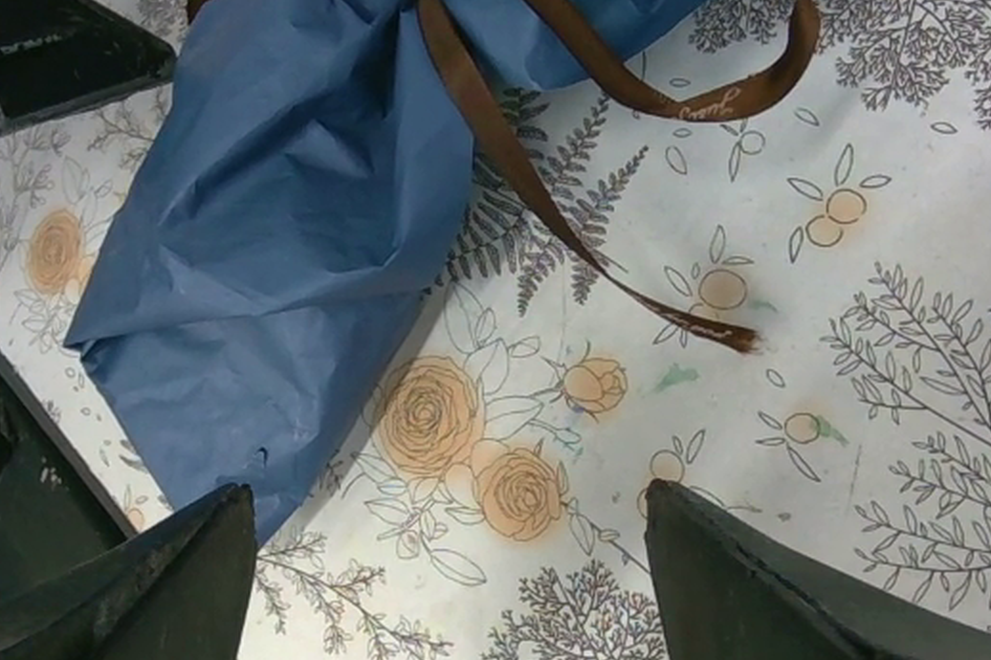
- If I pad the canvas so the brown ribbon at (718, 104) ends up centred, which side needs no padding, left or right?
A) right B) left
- B)
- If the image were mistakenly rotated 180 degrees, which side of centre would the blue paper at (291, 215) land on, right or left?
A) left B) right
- B)
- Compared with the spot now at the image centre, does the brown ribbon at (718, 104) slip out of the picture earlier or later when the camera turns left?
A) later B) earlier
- B)
